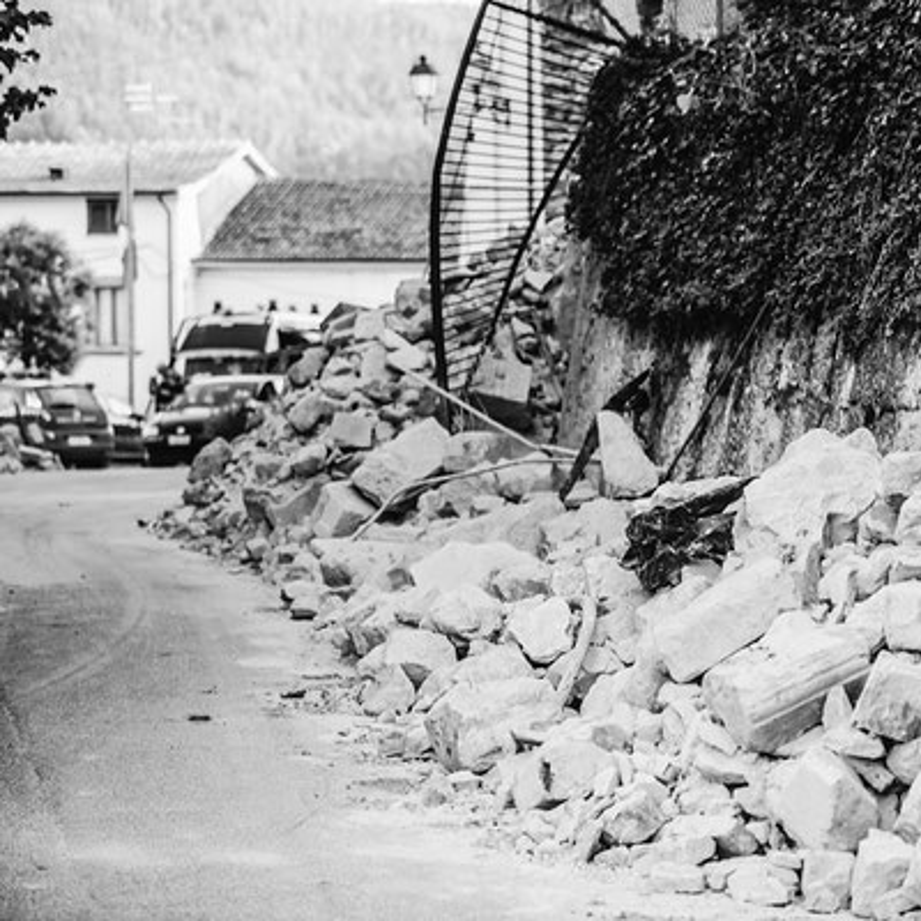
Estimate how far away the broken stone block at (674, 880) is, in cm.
793.8
